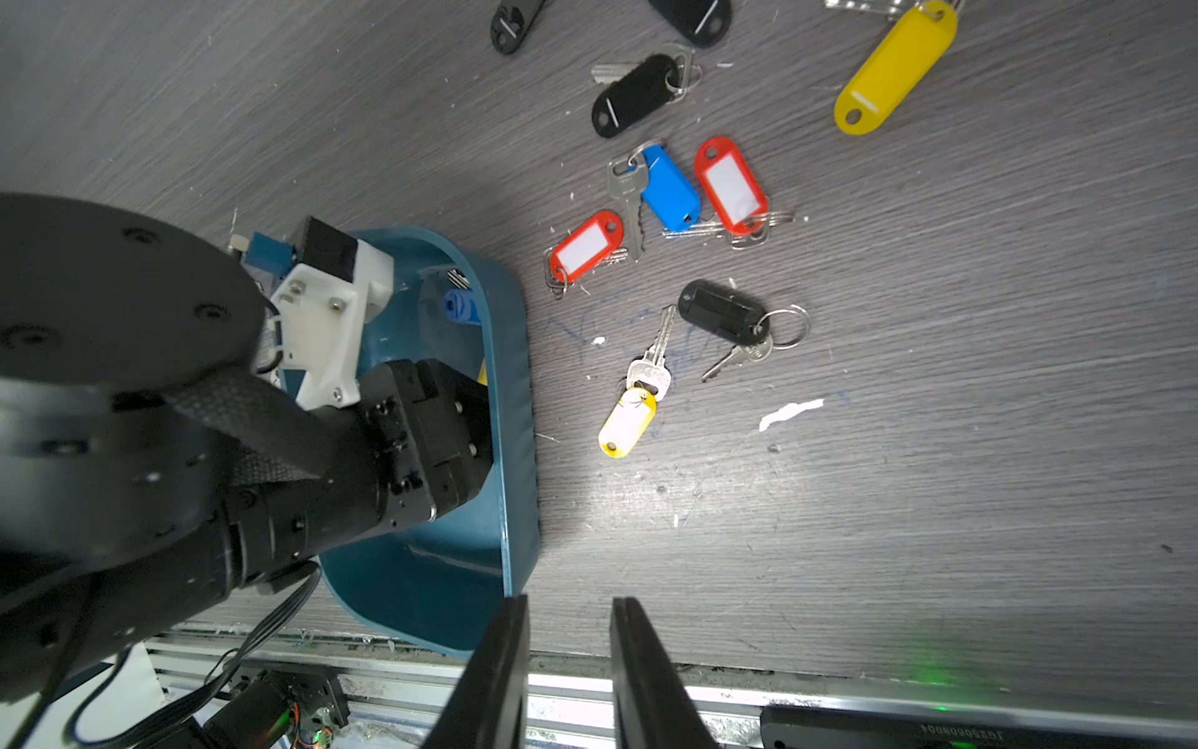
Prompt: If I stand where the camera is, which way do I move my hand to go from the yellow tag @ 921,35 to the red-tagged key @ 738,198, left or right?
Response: Left

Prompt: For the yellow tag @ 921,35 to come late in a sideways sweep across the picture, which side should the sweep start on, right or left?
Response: Left

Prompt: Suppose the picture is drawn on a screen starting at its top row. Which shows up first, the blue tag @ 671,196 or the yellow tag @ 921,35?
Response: The yellow tag

